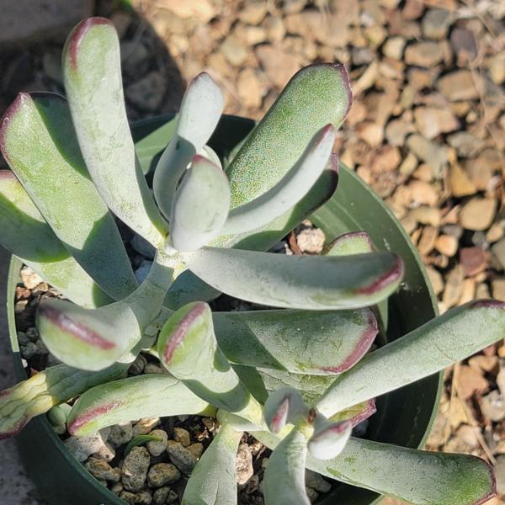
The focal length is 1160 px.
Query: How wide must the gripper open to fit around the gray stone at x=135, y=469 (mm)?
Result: Approximately 7 millimeters
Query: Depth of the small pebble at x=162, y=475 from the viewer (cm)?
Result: Approximately 32.0 centimeters
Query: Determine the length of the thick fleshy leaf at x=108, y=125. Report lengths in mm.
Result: Approximately 53 millimeters
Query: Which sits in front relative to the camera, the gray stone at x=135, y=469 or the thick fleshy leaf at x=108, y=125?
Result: The thick fleshy leaf
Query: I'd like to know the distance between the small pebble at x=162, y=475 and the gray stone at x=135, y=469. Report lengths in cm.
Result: Approximately 0.8 centimeters
